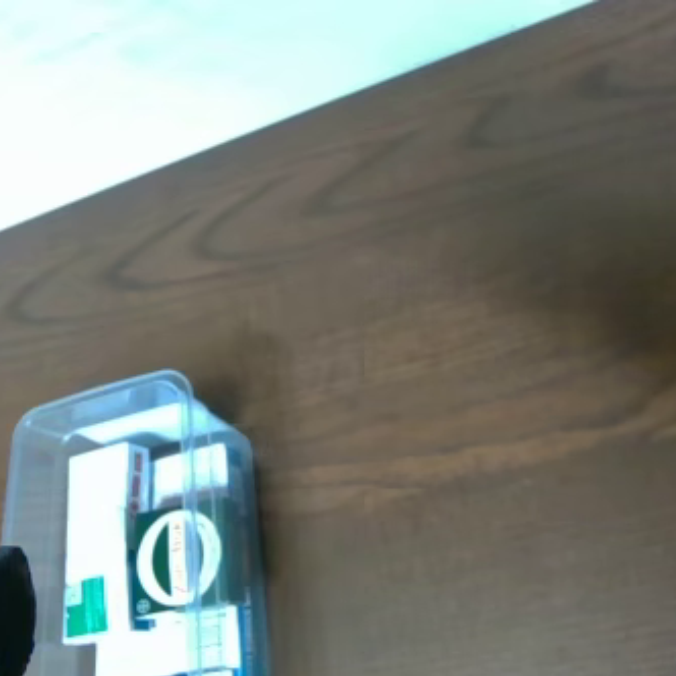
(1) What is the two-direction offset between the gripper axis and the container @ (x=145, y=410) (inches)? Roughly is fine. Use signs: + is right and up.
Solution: -6, -5
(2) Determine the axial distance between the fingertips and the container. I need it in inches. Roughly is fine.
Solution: 12
